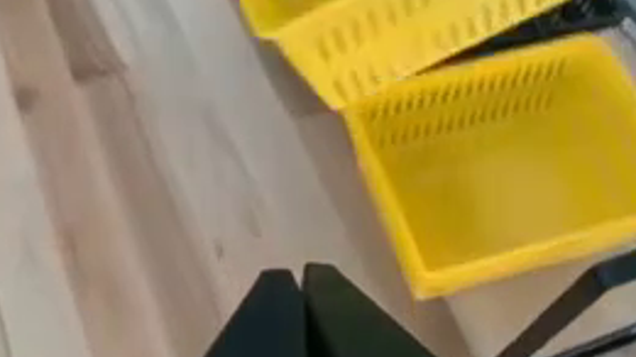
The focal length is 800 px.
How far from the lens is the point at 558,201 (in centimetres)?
48.2

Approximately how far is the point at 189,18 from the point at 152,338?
253 mm

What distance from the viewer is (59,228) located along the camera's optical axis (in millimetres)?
493

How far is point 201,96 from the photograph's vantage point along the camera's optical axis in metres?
0.56

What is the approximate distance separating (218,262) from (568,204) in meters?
0.21

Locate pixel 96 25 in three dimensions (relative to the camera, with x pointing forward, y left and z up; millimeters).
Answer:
(582, 169, 116)

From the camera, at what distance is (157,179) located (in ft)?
1.70

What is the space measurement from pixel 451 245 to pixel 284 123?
0.15 m

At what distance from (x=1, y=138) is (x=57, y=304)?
0.441 feet

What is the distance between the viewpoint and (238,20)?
0.59 m

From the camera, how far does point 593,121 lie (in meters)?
0.47

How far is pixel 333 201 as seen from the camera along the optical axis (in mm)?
522

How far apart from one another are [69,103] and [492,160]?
0.29m

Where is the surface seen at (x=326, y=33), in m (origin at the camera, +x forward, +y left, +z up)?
(0.310, -0.002, 0.057)

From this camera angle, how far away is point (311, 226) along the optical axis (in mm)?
511

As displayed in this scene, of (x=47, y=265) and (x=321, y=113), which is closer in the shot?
(x=47, y=265)

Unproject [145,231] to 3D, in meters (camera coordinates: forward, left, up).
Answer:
(0.499, 0.112, -0.034)

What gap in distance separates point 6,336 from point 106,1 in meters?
0.27

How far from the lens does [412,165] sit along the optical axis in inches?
19.20

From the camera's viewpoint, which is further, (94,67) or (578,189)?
(94,67)
